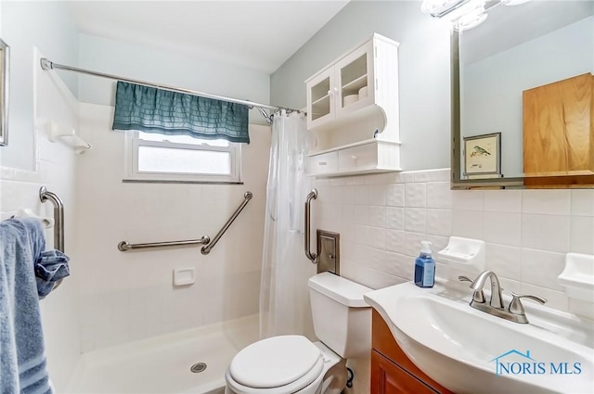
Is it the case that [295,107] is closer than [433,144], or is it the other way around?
[433,144]

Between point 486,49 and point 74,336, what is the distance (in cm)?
259

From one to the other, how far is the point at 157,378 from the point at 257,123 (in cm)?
202

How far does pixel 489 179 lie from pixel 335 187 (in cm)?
84

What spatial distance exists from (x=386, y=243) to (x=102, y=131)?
199cm

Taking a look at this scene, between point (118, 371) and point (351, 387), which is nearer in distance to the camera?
point (351, 387)

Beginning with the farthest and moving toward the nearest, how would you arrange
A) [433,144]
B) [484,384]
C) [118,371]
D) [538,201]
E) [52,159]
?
[118,371], [52,159], [433,144], [538,201], [484,384]

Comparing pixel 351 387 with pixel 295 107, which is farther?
pixel 295 107

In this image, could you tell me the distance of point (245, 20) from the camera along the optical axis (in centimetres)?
170

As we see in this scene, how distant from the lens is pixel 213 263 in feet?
7.11

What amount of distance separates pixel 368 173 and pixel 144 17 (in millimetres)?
1699

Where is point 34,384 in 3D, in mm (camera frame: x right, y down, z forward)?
(-694, 496, 693)

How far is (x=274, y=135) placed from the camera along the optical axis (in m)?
1.90

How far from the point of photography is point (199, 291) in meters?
2.12

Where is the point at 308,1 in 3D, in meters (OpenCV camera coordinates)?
(0.07, -1.15, 1.53)

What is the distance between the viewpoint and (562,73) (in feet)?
2.50

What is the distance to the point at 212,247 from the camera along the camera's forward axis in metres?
2.14

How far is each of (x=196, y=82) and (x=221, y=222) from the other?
1.18 meters

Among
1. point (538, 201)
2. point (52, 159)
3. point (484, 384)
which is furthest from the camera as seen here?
point (52, 159)

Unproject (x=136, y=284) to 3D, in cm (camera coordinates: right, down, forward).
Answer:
(-117, 64, 191)

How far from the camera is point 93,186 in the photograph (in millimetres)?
1785

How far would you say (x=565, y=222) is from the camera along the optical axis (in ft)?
2.46

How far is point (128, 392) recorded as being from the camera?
1.55m
